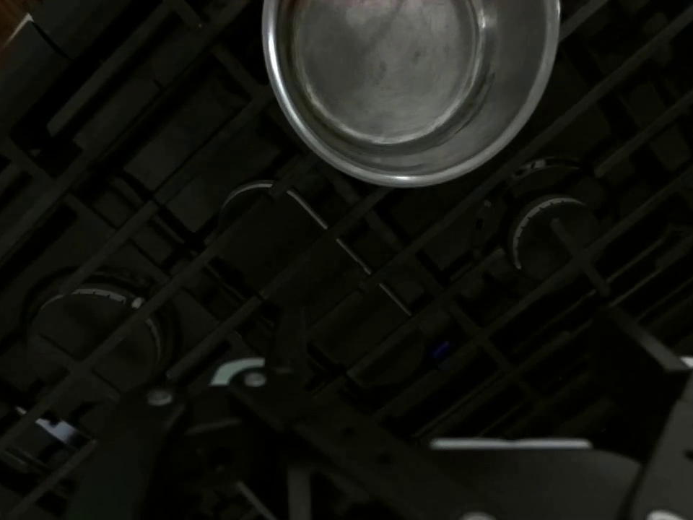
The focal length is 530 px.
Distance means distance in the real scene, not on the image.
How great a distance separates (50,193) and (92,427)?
23.3 cm

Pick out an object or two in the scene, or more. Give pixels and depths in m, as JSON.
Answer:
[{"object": "pot", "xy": [389, 72], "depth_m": 0.353}]

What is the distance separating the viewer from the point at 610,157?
40.8cm

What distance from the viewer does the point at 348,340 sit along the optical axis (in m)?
0.470

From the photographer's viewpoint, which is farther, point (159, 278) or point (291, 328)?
point (159, 278)

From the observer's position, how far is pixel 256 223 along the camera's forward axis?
1.360 ft

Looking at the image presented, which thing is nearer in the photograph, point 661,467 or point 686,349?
point 661,467

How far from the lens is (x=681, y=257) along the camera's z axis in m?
0.467

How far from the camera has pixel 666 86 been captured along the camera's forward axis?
0.401m

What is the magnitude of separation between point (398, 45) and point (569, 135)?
0.578 feet

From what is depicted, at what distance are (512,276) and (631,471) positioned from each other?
39.9cm

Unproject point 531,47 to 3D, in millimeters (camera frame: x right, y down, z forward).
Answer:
(104, -120, 299)

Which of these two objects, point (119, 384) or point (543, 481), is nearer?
point (543, 481)

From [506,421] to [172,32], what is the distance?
17.38 inches

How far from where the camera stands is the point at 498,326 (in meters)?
0.456

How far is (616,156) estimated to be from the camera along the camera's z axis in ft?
1.336

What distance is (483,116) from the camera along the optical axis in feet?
1.089

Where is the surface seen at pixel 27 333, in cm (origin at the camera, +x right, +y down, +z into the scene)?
(-26.7, 6.1, 44.4)
